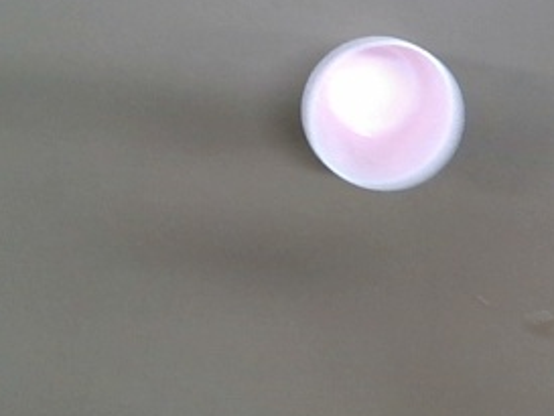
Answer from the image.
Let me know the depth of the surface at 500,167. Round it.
~19 inches
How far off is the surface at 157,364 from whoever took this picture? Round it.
~21 inches
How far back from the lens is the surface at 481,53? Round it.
~18 inches
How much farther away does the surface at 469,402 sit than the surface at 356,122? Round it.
~4 inches
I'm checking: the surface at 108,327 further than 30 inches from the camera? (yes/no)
No
